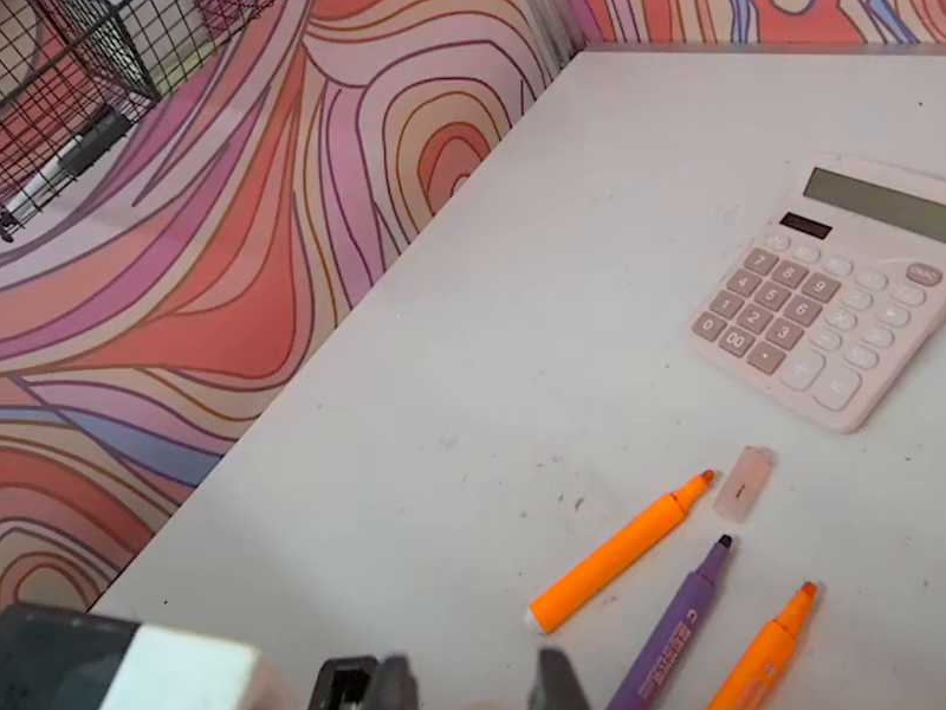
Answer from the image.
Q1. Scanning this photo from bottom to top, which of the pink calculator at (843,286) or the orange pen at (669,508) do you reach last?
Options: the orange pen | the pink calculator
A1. the pink calculator

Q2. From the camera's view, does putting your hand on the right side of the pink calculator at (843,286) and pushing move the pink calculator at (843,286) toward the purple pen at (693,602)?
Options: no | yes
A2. yes

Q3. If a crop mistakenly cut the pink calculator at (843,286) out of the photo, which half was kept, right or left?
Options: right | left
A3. left

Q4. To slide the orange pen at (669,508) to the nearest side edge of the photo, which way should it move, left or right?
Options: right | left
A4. right

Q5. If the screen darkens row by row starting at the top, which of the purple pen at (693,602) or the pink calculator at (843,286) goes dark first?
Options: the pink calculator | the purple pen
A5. the pink calculator

